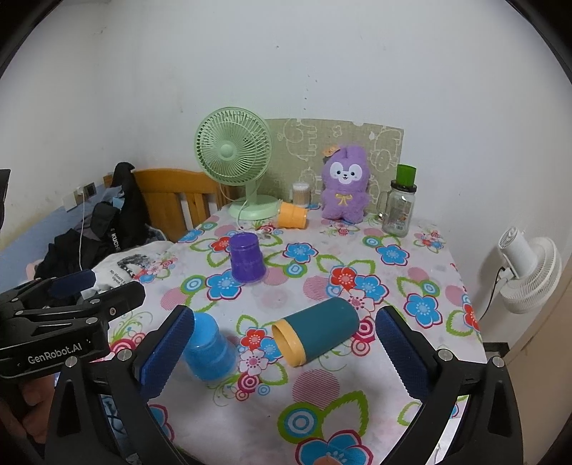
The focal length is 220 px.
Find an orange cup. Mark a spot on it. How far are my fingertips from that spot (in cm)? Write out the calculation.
Where the fingertips would meet: at (286, 305), depth ≈ 12.9 cm
Orange cup: at (290, 215), depth ≈ 55.7 cm
Ahead = object depth - fingertip depth = 55.7 - 12.9 = 42.8 cm
Right of the fingertips ≈ 1.5 cm
Down from the fingertips ≈ -11.1 cm
Distance = sqrt(ahead^2 + right^2 + down^2) = sqrt(42.8^2 + 1.5^2 + (-11.1)^2) = 44.2 cm
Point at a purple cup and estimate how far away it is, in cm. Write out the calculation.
Pixel: (247, 262)
Opposite edges: (244, 232), (250, 282)
Span in pixels = sqrt((250 - 244)^2 + (282 - 232)^2) = 50 px
True span ≈ 9.2 cm
Distance from the camera = focal length * true span / span in pixels = 220 * 9.2 / 50 = 40.5 cm
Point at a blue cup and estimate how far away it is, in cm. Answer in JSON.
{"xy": [211, 357], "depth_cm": 22.1}
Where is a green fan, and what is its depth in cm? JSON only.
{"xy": [233, 142], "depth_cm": 49.0}
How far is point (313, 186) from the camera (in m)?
0.707
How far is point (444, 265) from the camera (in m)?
0.424
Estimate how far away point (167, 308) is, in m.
0.348
